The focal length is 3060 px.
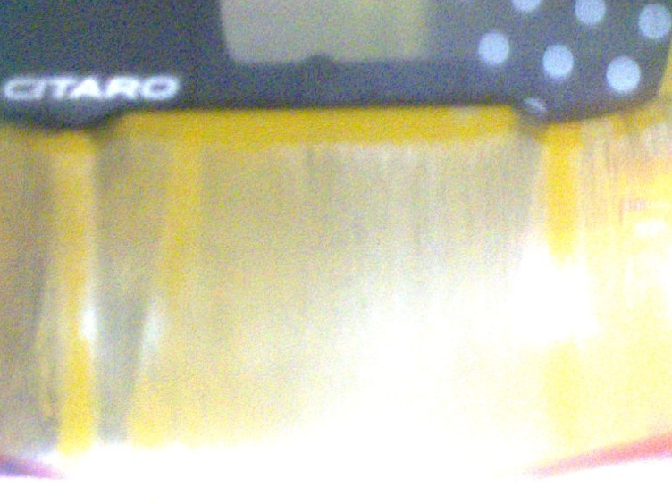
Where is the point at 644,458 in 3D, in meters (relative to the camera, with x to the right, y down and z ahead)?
(0.83, 0.55, 8.20)

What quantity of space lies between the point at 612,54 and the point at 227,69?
102cm

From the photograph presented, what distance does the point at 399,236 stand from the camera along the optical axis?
26.6ft

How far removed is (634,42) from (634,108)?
0.58ft

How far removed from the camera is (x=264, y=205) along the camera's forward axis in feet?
26.4

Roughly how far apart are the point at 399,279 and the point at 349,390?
1.06 feet

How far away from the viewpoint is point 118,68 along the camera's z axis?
811cm

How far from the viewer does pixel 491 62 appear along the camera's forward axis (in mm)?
8165

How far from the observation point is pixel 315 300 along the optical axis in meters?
8.09

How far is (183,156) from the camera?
811 cm

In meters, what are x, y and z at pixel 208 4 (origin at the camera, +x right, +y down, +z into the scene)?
(-0.34, -0.65, 8.09)

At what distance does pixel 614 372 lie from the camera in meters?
8.15

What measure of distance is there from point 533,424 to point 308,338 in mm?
643

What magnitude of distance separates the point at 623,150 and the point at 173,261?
123cm

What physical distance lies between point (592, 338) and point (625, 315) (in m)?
0.11

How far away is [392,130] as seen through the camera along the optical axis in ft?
26.6

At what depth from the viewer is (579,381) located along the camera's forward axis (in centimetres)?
817

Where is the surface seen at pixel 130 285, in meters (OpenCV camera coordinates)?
(-0.54, 0.09, 8.08)
